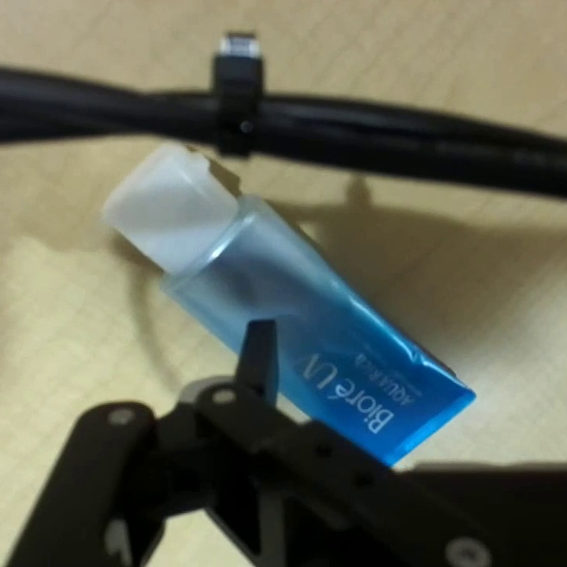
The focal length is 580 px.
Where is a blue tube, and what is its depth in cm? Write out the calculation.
Pixel: (318, 307)
Endpoints: (132, 172), (430, 436)
Size in pixels = √((430 - 132)² + (436 - 172)²) = 398 px
Actual size ≈ 13.2 cm
Distance from the camera = focal length · actual size / size in pixels = 580 · 13.2 / 398 = 19.2 cm
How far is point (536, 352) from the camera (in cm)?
24.4
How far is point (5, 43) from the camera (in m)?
0.158
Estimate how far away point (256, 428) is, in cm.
10.4
